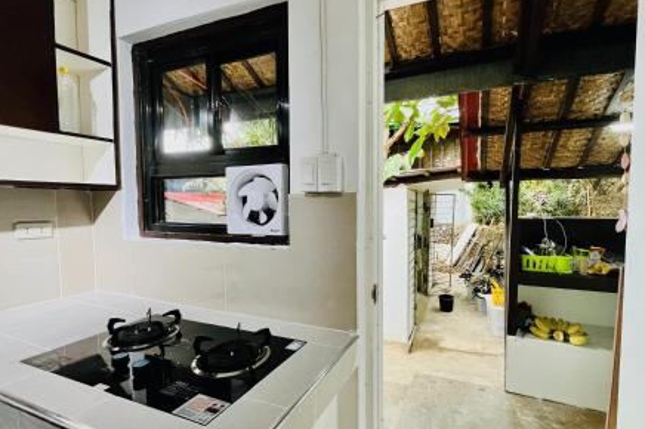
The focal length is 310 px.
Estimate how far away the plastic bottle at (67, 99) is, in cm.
123.5
